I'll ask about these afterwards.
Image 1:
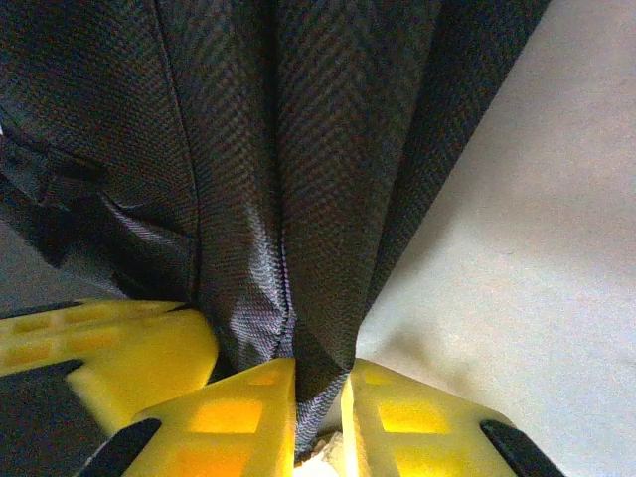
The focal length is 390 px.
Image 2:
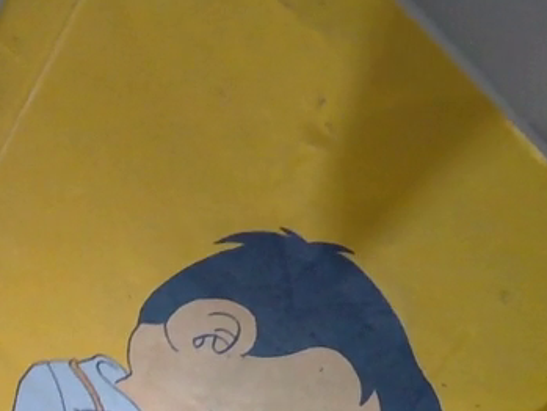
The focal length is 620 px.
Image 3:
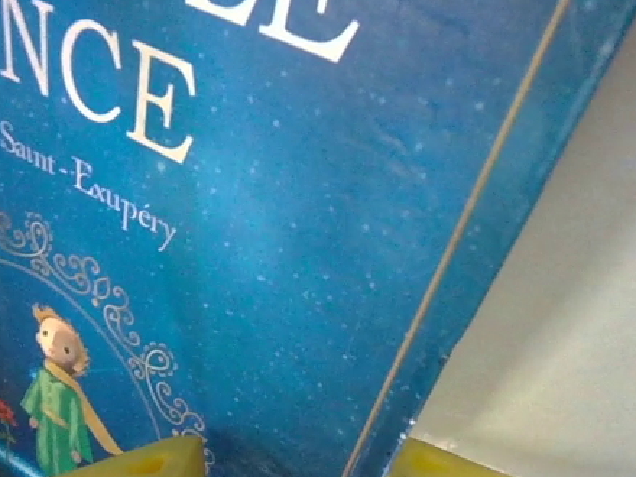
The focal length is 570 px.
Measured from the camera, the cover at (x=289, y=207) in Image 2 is 0.085 m away.
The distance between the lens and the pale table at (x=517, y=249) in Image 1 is 0.072 m.
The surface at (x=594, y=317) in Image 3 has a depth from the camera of 0.076 m.
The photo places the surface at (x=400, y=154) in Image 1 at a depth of 0.062 m.
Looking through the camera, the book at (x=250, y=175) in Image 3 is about 0.071 m away.
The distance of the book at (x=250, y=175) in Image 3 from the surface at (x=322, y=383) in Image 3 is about 0.031 m.
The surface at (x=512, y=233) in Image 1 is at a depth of 0.072 m.
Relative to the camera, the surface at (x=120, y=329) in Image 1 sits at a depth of 0.096 m.
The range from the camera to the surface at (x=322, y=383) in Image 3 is 0.079 m.
